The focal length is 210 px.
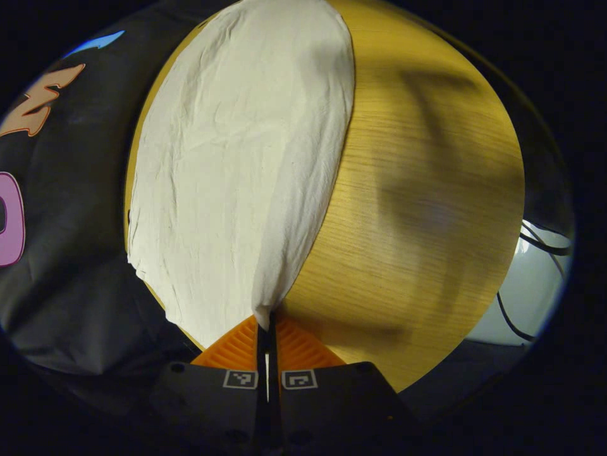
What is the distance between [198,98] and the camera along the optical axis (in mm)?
164

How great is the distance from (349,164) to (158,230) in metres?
0.27

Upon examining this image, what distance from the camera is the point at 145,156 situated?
267mm

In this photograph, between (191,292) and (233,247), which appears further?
(191,292)

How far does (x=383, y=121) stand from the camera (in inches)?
3.34

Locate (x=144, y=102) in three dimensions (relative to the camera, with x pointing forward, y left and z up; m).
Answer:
(0.352, 0.452, 0.445)

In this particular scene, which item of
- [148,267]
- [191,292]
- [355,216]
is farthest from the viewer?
[148,267]

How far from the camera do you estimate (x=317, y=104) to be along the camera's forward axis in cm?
9.6

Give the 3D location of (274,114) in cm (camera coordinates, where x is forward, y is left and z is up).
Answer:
(11.6, 1.6, 8.7)

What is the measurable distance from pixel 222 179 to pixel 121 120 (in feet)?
1.90

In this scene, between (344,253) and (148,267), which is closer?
(344,253)

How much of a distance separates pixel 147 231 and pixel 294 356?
32.9cm

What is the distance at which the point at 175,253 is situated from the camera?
20.8cm

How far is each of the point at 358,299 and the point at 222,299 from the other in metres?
0.13

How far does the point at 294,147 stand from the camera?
108 mm

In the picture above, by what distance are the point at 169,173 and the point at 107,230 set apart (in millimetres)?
448

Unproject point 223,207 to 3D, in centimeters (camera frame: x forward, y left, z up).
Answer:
(15.1, 6.3, 1.9)

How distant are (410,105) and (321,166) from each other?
65 mm

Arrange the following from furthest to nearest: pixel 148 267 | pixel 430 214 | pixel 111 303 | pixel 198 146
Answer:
pixel 111 303 → pixel 148 267 → pixel 198 146 → pixel 430 214

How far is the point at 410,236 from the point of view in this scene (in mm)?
88

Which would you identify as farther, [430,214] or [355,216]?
[355,216]

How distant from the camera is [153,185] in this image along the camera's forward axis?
0.24 m

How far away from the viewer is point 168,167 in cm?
20.3
